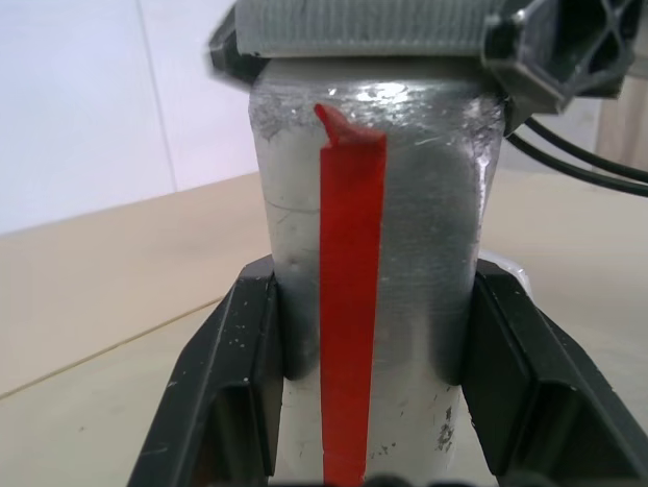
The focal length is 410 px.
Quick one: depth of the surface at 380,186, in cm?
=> approx. 6.2 centimeters
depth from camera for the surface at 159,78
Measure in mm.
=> approx. 603 millimeters
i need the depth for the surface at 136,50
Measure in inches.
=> approx. 22.6 inches
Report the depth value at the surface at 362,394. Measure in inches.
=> approx. 3.0 inches
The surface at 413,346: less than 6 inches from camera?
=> yes
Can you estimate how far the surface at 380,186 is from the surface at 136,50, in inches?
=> approx. 25.0 inches
